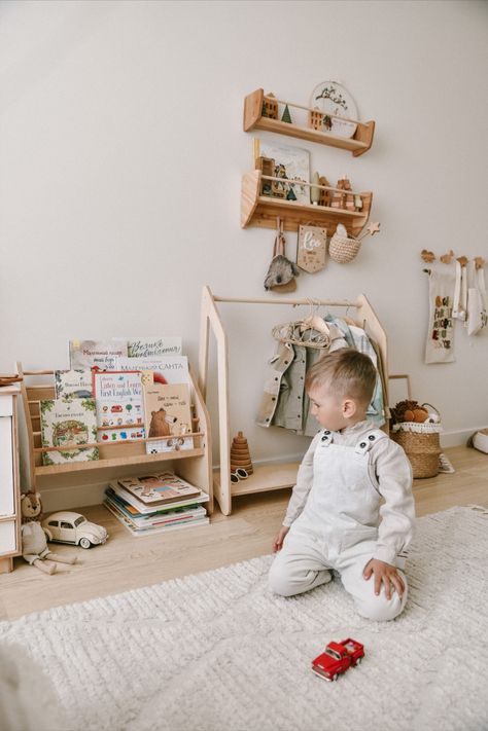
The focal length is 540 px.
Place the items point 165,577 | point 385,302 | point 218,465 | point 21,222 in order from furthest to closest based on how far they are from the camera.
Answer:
point 385,302
point 218,465
point 21,222
point 165,577

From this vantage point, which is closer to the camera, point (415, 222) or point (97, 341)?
point (97, 341)

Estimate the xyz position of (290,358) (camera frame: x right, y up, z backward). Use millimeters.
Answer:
(207, 32, -2385)

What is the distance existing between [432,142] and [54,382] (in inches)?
96.7

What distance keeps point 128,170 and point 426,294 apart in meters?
1.82

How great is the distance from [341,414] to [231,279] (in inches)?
44.8

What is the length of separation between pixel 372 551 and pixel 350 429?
32cm

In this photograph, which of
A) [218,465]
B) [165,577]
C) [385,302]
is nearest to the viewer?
[165,577]

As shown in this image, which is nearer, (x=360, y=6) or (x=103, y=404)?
(x=103, y=404)

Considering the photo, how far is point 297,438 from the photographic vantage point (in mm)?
2639

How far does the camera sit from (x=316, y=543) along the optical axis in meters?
1.47

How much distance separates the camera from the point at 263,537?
1.86m

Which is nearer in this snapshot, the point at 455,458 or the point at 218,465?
the point at 218,465

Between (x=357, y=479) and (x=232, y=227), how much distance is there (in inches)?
54.4

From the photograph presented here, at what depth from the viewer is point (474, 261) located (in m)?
3.30

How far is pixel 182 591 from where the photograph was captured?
145 centimetres

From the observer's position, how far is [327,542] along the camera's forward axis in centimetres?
145

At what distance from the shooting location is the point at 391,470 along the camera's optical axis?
4.53 ft

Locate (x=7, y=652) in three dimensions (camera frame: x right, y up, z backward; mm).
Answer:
(-306, -372, -697)

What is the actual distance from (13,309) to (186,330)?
2.25 feet

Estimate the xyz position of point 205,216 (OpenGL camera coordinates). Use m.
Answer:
(-0.17, 0.64, -2.32)

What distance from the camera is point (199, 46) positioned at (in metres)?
2.27

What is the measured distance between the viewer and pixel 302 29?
255 cm
